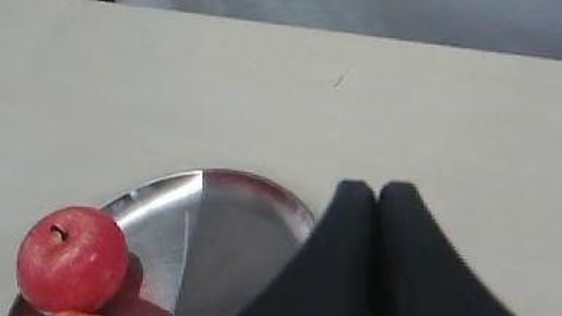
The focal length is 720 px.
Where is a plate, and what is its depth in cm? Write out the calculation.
Position in the image: (210, 235)
Edge pixels: (123, 288), (302, 202)
Size in pixels = √((302 − 123)² + (288 − 202)²) = 199 px
Real size ≈ 16.2 cm
Distance = focal length × real size ÷ size in pixels = 720 × 16.2 ÷ 199 = 58.6 cm
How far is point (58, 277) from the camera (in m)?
0.543
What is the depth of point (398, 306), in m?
0.083
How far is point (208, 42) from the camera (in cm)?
82.8
